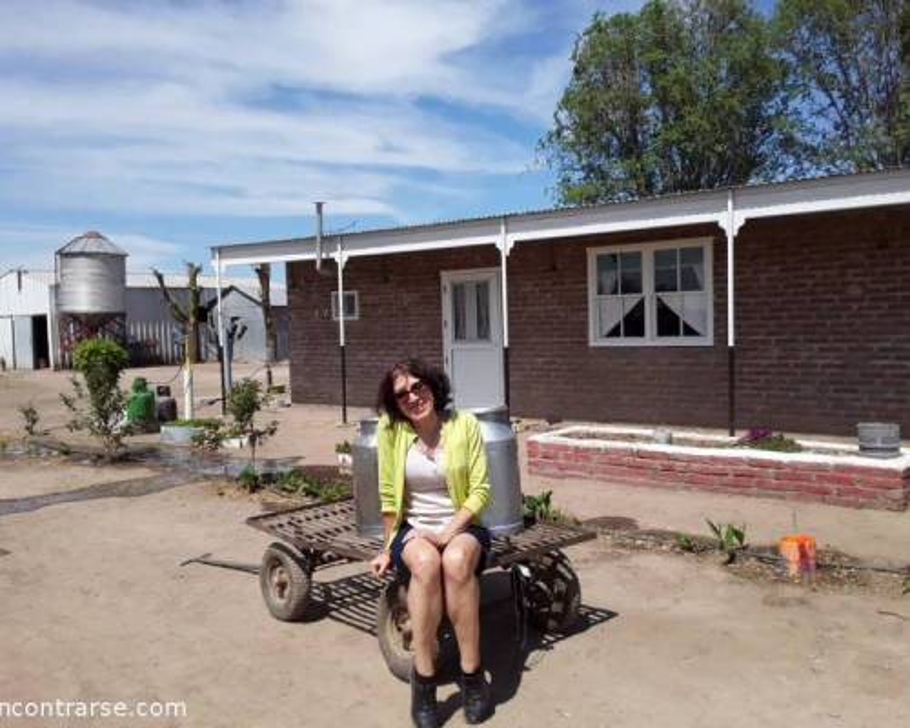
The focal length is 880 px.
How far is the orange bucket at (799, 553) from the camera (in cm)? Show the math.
Endpoints: (797, 533), (797, 578)
Real size ≈ 25.5 cm
Size in the image = 578 - 533 = 45 px
Depth = focal length · real size / size in the image = 880 · 25.5 / 45 = 498.7 cm
